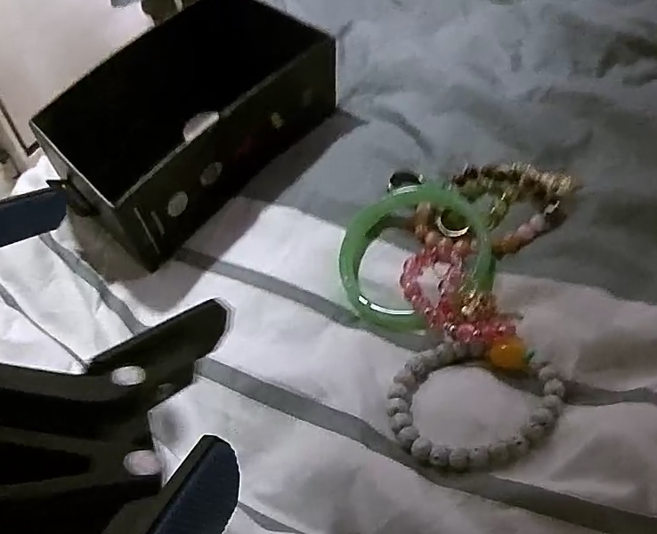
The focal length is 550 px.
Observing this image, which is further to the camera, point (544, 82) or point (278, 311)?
point (544, 82)

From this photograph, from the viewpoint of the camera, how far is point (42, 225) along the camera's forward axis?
0.210 metres

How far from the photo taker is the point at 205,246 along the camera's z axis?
319 millimetres

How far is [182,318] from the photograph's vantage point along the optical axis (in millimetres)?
157

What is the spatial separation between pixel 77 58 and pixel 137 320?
2046 mm

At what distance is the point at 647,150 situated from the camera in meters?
0.248

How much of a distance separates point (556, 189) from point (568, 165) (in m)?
0.025

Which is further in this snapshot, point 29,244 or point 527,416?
point 29,244

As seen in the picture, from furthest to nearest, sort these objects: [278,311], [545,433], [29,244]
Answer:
[29,244] → [278,311] → [545,433]

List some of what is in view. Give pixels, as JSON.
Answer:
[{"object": "grey bracelet", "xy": [475, 407]}, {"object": "box", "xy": [190, 140]}, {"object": "bangle", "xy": [421, 262]}]

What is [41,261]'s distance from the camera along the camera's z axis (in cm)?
32.3

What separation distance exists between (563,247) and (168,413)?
0.201m

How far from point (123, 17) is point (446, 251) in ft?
7.305

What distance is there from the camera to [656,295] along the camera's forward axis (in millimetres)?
202

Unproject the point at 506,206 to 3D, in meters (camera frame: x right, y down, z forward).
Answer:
(0.090, -0.032, 0.270)

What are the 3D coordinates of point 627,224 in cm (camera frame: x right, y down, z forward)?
(13.8, -2.1, 23.1)

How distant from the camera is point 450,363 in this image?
0.736 ft

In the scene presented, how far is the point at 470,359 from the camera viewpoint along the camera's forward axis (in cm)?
22.3
